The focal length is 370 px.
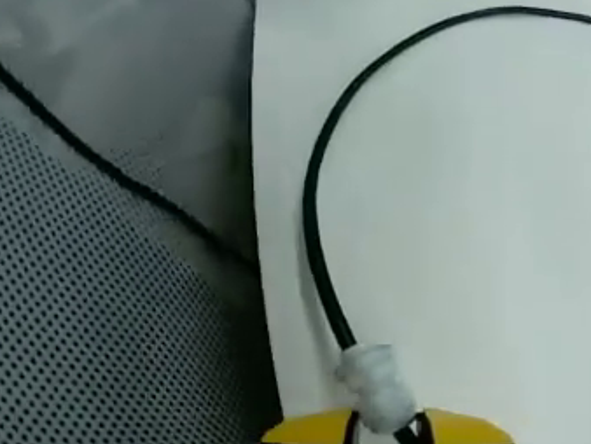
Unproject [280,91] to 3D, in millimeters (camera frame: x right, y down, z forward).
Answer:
(-13, -85, 235)

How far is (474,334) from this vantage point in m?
0.14

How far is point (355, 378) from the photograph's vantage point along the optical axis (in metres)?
0.12

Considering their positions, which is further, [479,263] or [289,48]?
[289,48]

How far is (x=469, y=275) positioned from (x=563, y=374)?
66mm

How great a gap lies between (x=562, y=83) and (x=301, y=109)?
17.3 centimetres

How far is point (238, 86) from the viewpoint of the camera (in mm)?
271

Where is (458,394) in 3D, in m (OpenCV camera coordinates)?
(0.066, 0.074, 0.133)

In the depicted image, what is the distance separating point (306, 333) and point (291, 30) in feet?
0.74

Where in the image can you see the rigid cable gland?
(378,381)

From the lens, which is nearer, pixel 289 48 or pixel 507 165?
pixel 507 165

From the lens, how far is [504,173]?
16.9cm

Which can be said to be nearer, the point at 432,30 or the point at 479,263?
the point at 479,263

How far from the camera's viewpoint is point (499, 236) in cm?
15.6

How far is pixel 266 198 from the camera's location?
20.1 cm

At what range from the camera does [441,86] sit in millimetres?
204

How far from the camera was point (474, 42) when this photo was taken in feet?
0.71

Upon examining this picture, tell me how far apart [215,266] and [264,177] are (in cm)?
5.6
